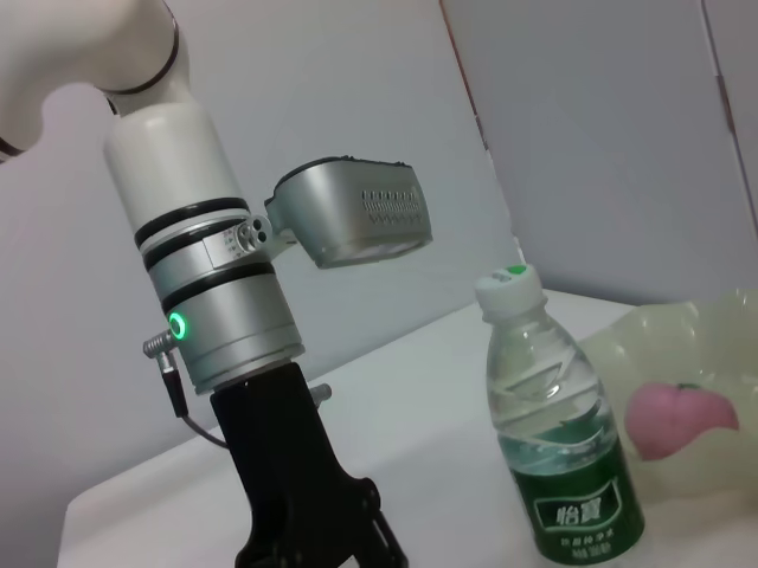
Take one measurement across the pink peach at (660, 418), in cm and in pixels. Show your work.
True size ≈ 6.0 cm
Opposite edges: (628, 432), (720, 395)
Size in the image = √((720 - 628)² + (432 - 395)²) = 99 px
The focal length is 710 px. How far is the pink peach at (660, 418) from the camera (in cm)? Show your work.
Distance from the camera = focal length · true size / size in the image = 710 · 6.0 / 99 = 43.0 cm
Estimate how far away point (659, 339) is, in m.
0.551
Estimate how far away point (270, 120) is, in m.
0.835
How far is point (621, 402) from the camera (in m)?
0.523
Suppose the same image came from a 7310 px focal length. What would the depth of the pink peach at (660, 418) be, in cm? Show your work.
Distance from the camera = focal length · true size / size in the image = 7310 · 6.0 / 99 = 443.0 cm
